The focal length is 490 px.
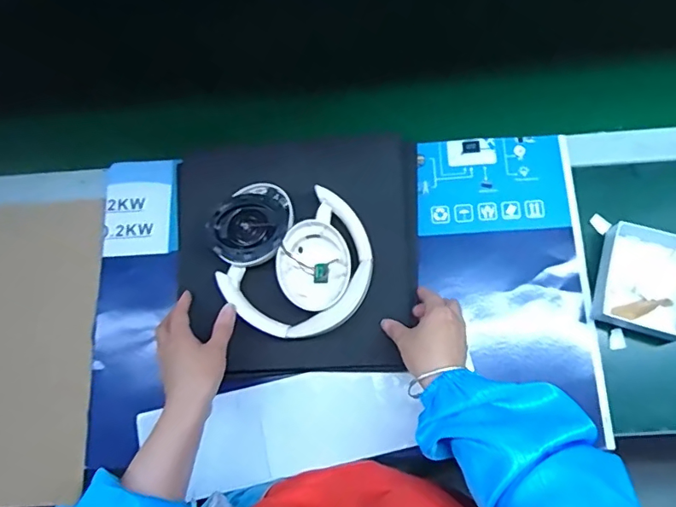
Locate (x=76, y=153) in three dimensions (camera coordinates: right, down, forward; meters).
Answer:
(-0.553, -0.213, 1.085)

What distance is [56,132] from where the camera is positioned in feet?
3.429

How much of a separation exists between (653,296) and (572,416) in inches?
9.11

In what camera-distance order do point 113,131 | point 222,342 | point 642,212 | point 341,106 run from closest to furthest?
1. point 222,342
2. point 642,212
3. point 341,106
4. point 113,131

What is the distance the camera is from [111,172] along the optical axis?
63.8cm

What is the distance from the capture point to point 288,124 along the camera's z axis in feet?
2.433

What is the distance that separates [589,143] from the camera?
1.875ft

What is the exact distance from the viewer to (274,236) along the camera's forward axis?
1.689 ft

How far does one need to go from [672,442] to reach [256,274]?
121.6 cm

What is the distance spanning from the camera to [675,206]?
54.8cm

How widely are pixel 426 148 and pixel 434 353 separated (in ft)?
0.873

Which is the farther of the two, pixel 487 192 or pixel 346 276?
pixel 487 192

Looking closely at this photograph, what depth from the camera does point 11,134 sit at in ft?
3.362

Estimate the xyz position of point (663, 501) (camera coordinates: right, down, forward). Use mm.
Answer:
(826, 629, 1203)

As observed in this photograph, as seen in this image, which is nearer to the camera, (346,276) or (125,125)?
(346,276)

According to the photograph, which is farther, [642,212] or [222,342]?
[642,212]

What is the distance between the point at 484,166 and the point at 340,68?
317 mm

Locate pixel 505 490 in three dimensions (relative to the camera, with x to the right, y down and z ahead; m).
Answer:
(0.117, 0.165, 0.338)

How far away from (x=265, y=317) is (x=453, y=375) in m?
0.209

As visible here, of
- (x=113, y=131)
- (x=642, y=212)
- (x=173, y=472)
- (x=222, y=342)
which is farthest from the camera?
(x=113, y=131)

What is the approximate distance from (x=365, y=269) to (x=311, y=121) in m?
0.330

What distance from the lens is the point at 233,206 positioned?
0.534 metres

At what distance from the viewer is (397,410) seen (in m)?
0.521
